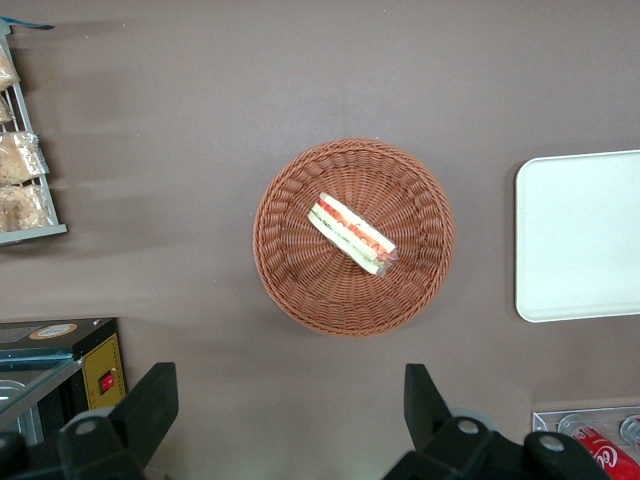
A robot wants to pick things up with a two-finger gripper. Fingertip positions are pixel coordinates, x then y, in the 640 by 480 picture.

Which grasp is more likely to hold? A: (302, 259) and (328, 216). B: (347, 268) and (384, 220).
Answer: B

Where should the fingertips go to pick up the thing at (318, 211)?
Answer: [[335, 254], [366, 212]]

